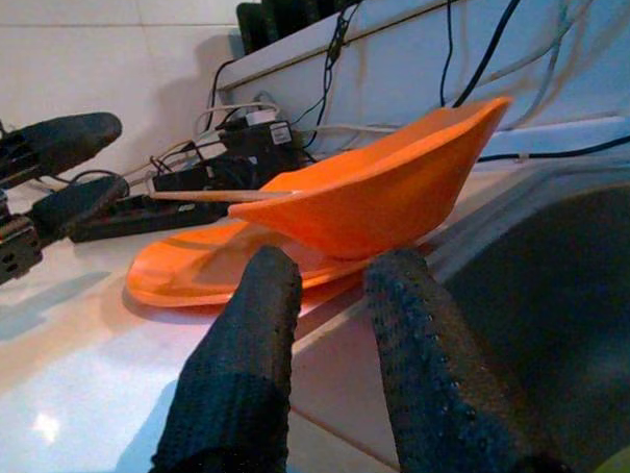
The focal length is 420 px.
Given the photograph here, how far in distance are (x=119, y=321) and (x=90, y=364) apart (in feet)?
0.170

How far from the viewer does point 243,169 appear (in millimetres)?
652

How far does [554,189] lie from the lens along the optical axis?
379 mm

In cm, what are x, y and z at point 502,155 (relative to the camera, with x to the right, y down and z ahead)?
(21.9, -9.5, 49.3)

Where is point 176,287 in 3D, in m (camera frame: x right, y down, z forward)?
(-0.101, 0.037, 0.302)

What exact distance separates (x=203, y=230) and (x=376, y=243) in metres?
0.224

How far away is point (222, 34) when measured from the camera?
36.25 inches

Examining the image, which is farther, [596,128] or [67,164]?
[596,128]

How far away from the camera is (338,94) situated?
0.686m

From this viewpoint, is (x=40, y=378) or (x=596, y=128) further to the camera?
(x=596, y=128)

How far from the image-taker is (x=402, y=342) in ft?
0.247

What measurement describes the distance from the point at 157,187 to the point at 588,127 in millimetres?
526

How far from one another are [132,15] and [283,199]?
78.6 cm

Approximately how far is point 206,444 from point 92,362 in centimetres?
21.4

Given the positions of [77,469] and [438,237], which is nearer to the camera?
[77,469]

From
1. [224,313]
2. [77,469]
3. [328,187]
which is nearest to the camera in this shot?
[224,313]

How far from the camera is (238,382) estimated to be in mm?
61

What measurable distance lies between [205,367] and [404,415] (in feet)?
0.111

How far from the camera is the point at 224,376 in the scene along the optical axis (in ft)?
0.202

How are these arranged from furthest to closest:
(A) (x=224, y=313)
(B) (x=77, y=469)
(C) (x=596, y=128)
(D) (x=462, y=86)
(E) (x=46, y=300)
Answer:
(D) (x=462, y=86) → (C) (x=596, y=128) → (E) (x=46, y=300) → (B) (x=77, y=469) → (A) (x=224, y=313)

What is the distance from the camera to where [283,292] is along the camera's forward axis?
84 millimetres

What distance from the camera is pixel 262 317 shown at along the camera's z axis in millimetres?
73

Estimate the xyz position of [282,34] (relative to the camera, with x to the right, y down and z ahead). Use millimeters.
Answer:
(-65, -394, 810)
